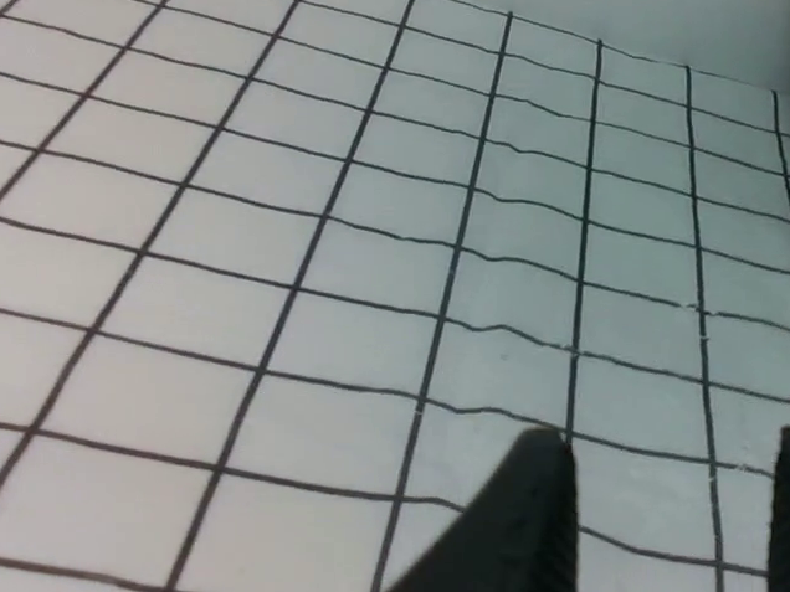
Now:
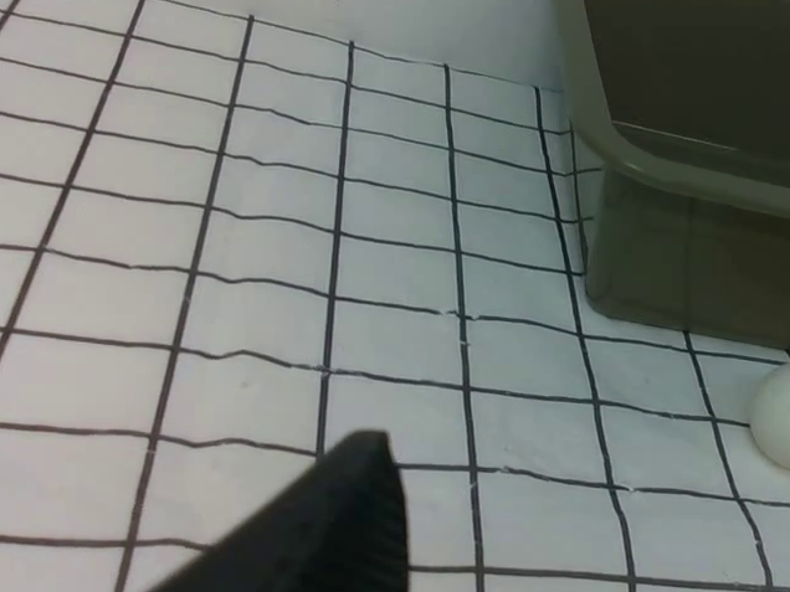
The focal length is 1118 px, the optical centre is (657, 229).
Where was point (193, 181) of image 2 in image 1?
[458, 163]
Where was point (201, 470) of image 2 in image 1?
[463, 436]
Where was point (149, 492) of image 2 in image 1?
[417, 451]
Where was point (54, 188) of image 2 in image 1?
[336, 161]
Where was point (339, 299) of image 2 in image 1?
[587, 284]
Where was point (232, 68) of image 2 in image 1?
[493, 60]
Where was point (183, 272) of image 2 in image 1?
[448, 247]
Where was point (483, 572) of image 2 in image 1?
[722, 568]
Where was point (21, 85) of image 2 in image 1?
[309, 65]
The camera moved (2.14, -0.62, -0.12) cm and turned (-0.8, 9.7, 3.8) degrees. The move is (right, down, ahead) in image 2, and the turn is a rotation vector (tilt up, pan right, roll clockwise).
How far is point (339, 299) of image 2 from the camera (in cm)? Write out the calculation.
Match in image 1: (587, 284)
Lens distortion: small
Without the rotation = (587, 284) rotated by (0.8, -9.7, -3.8) degrees = (397, 281)
Shift in x = 397 - 339 = 58 px
Pixels from centre = 397 - 657 = -260 px
Depth = (focal length * move right - pixels from centre * move ahead) / shift = (1118 * 2.14 - (-260) * (-0.12)) / 58 = (2392.52 - 31.2) / 58 = 2361.32 / 58 = 40.7 cm
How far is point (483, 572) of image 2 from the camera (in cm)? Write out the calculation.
Match in image 1: (722, 568)
Lens distortion: small
Without the rotation = (722, 568) rotated by (0.8, -9.7, -3.8) degrees = (554, 553)
Shift in x = 554 - 483 = 71 px
Pixels from centre = 554 - 657 = -103 px
Depth = (focal length * move right - pixels from centre * move ahead) / shift = (1118 * 2.14 - (-103) * (-0.12)) / 71 = (2392.52 - 12.36) / 71 = 2380.16 / 71 = 33.5 cm
